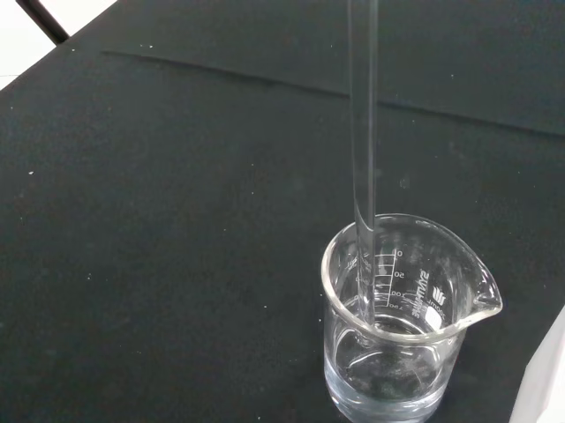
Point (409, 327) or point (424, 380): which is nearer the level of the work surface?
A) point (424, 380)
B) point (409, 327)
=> B) point (409, 327)
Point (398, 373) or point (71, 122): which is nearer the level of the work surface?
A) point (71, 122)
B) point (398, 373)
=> A) point (71, 122)
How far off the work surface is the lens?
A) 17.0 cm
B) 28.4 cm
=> B) 28.4 cm
